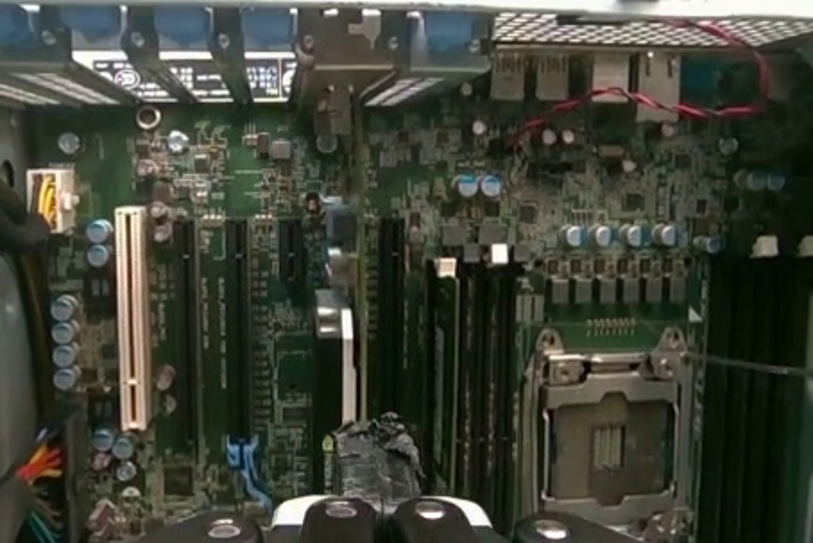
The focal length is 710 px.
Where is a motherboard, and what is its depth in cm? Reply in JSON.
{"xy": [441, 266], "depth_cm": 27.2}
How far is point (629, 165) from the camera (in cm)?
28.1
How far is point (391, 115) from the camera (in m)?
0.283
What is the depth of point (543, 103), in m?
0.286
